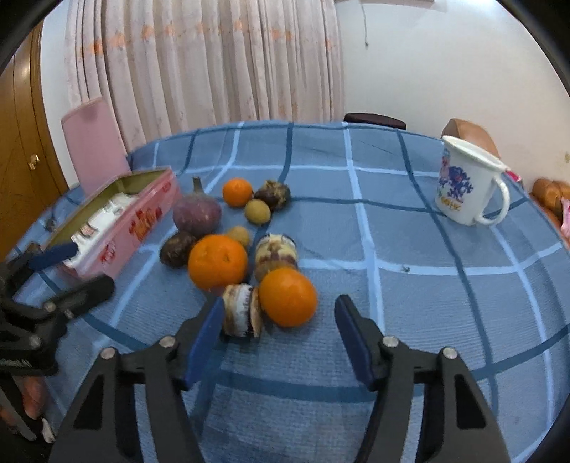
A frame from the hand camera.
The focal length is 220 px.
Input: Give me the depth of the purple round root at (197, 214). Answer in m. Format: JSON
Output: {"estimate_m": 0.196}
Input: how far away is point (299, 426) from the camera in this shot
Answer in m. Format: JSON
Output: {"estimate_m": 0.090}
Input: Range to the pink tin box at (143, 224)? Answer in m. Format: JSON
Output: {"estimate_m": 0.223}
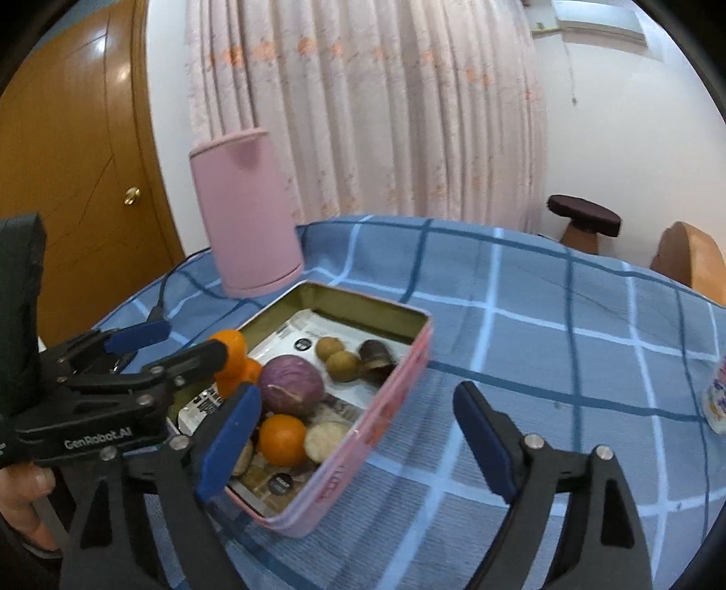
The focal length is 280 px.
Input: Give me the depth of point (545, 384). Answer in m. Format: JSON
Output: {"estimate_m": 0.200}
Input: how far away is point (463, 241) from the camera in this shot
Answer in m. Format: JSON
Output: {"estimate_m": 0.345}
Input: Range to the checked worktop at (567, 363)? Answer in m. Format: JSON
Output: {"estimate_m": 0.212}
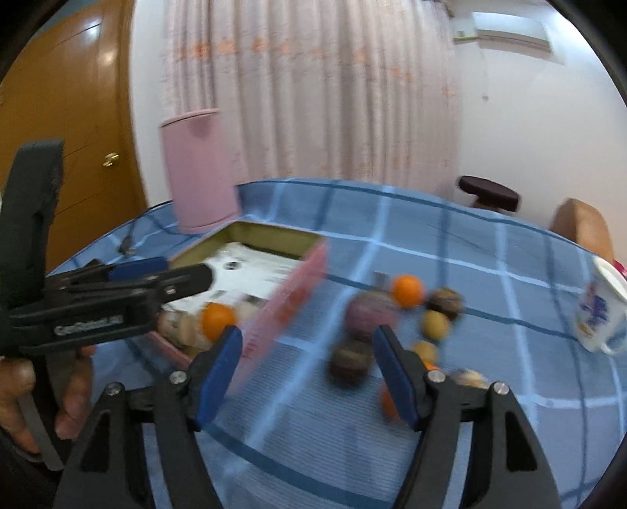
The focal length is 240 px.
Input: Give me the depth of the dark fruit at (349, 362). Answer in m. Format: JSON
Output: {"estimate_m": 0.163}
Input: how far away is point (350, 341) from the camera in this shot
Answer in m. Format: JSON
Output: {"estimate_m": 0.180}
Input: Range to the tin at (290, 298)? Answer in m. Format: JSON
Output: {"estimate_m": 0.216}
